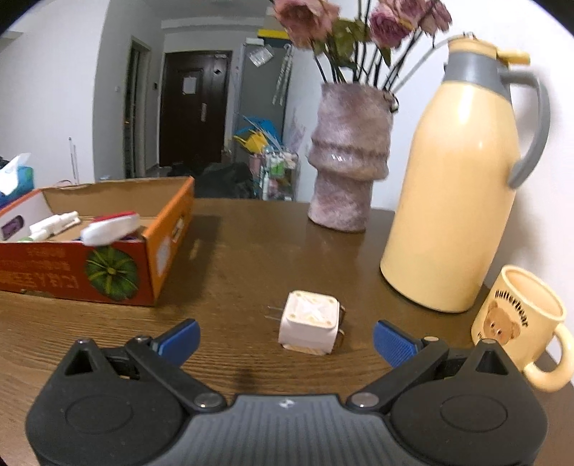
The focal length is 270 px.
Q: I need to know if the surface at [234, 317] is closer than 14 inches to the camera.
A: Yes.
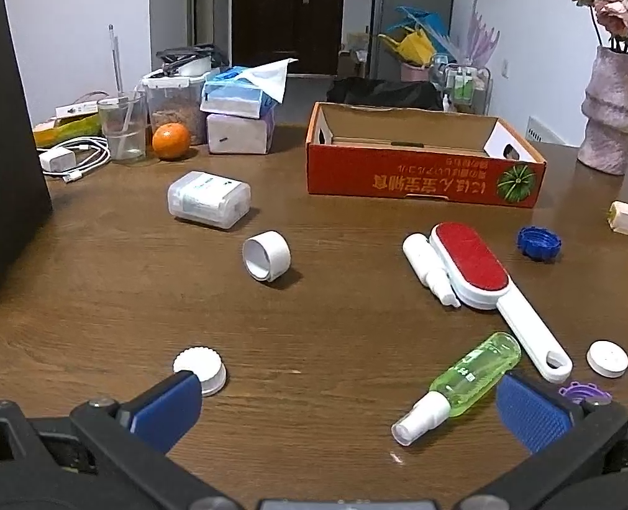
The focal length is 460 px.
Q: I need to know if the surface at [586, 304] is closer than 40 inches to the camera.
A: Yes.
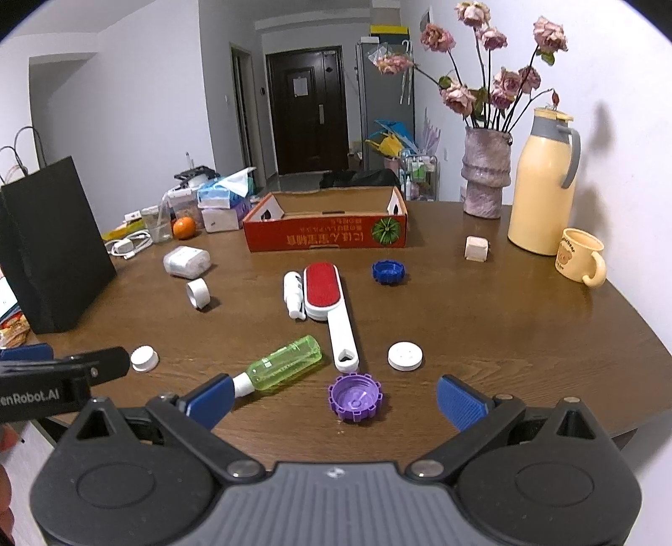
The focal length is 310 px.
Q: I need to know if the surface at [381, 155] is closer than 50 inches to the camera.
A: No.
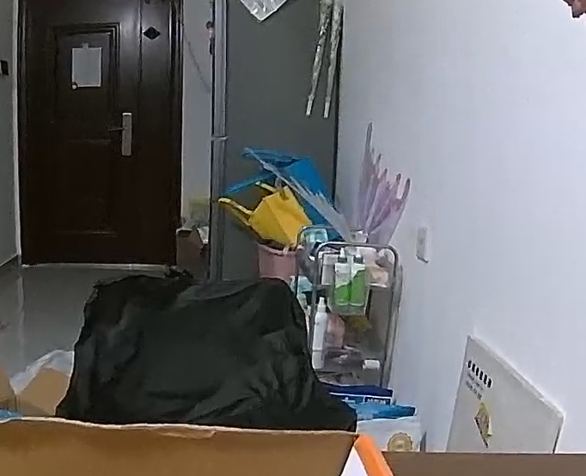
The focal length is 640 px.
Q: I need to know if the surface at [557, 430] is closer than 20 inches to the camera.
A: No.
